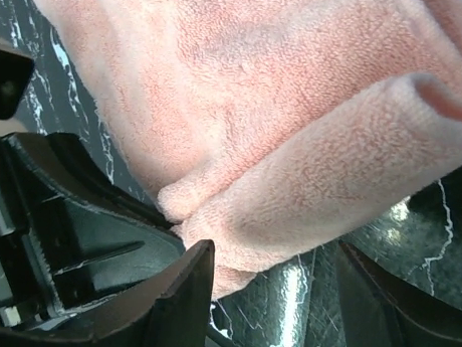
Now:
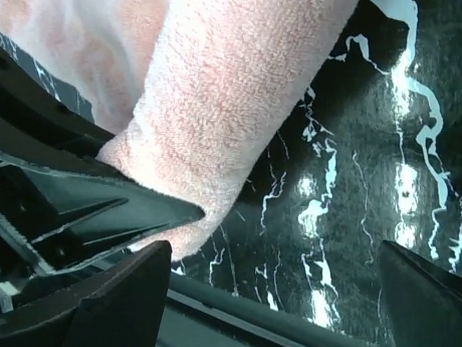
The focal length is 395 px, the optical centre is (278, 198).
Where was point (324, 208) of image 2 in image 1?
out of view
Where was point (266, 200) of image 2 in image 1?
hidden
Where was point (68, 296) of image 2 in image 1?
on the gripper
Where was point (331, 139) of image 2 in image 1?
out of view
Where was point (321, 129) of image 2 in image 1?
out of view
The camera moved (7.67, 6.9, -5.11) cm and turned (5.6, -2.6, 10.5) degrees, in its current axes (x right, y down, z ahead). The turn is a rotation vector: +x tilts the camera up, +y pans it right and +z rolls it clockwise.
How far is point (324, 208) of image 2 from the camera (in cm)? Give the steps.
In image 1: out of view, so can't triangulate
Depth: about 20.8 cm
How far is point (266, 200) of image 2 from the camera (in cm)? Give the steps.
In image 1: hidden, so can't triangulate
Depth: about 23.4 cm
